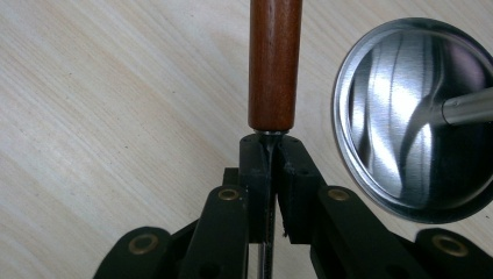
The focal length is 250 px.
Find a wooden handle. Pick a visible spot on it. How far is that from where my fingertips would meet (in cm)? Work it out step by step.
Where the fingertips would meet: at (265, 158), depth ≈ 11.2 cm
Wooden handle: at (274, 14), depth ≈ 7.8 cm
Forward = object depth − fingertip depth = 7.8 − 11.2 = -3.4 cm
Right of the fingertips ≈ 0.0 cm
Down from the fingertips ≈ -4.7 cm
Distance = √(forward² + right² + down²) = √((-3.4)² + 0.0² + (-4.7)²) = 5.8 cm
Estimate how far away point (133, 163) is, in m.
0.148
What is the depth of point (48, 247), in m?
0.138
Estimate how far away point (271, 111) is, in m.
0.087
